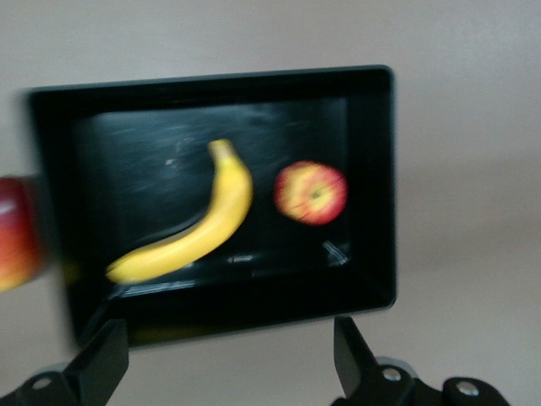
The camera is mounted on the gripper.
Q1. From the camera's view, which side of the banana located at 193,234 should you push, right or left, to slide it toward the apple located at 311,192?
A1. Left.

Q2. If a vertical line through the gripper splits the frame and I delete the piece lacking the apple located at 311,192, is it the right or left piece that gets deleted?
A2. Left.

